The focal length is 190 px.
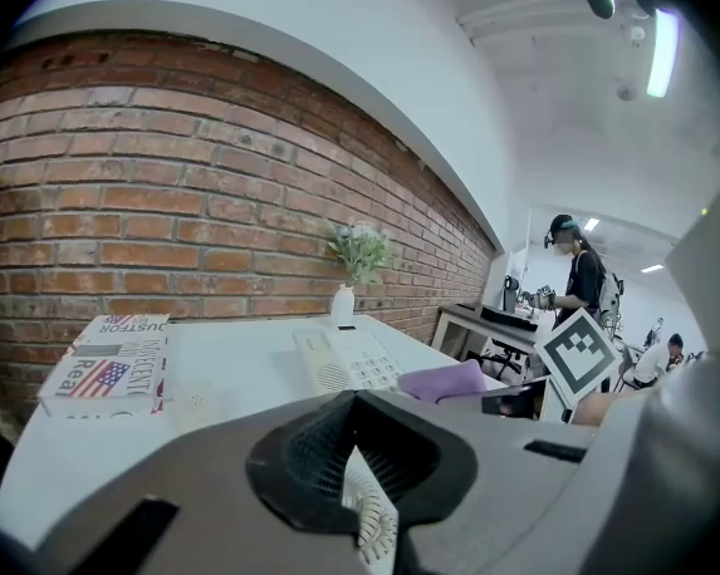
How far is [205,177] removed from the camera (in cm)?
31.5

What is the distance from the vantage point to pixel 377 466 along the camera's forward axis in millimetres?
76

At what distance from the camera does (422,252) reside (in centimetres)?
95.0

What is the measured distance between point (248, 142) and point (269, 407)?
0.548 m

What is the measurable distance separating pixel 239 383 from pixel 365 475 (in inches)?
8.54

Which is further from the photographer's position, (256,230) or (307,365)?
(256,230)

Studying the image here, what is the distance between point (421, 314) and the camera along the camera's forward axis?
109.9 centimetres

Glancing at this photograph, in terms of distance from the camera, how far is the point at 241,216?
0.393 meters

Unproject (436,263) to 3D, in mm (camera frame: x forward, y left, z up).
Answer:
(1081, -451, 147)

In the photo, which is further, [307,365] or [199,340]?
[199,340]

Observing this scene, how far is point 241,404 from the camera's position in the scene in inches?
7.83

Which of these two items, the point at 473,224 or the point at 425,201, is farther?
the point at 473,224

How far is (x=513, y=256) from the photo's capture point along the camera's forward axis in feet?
6.972

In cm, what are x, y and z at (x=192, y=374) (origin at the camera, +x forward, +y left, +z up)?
(21.5, 25.8, -13.2)

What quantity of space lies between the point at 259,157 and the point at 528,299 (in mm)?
4392

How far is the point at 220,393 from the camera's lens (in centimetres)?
20.3

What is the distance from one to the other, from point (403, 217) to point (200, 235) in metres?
0.724
